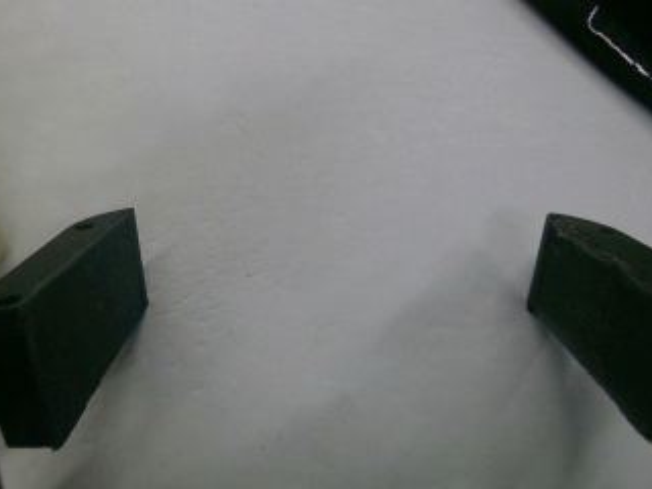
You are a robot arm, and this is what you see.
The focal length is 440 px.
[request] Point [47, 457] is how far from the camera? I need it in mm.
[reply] 83 millimeters
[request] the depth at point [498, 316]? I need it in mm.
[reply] 101 millimeters
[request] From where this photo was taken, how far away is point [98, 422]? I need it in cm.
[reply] 9 centimeters
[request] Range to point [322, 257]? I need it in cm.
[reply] 10 centimeters
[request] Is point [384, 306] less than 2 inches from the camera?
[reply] no
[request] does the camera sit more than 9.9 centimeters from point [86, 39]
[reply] yes
